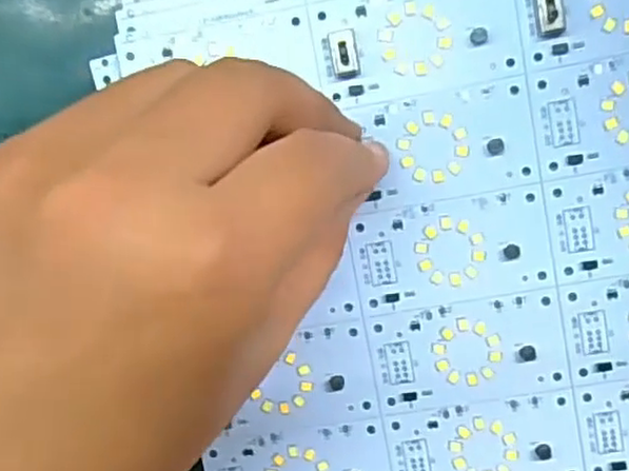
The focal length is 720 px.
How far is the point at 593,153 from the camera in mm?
212

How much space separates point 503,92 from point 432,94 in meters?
0.021

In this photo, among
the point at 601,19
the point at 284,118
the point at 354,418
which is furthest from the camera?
the point at 354,418

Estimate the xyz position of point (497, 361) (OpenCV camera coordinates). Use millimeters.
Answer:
(57, 39, 221)

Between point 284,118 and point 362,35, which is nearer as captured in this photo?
point 284,118

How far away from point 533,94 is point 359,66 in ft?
0.170

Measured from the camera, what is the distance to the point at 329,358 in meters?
0.228

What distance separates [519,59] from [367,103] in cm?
4.6

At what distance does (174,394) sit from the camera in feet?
0.472

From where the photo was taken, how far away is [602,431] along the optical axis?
0.219m

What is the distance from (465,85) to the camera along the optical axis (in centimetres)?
21.5

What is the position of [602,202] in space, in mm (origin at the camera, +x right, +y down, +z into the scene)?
(86, -10, 213)

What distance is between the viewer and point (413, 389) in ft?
0.739

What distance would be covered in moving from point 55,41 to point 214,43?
0.303 feet

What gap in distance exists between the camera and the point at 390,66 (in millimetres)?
217

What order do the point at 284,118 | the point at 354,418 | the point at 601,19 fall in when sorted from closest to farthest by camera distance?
the point at 284,118 → the point at 601,19 → the point at 354,418

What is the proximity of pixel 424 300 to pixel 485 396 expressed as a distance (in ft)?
0.118

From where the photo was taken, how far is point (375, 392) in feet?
0.744

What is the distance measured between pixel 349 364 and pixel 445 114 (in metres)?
0.083

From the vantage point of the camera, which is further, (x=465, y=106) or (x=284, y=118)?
(x=465, y=106)

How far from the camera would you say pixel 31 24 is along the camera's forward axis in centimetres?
28.6

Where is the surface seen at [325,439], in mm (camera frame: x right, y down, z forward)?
(4, 66, 230)

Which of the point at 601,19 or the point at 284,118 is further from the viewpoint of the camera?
the point at 601,19
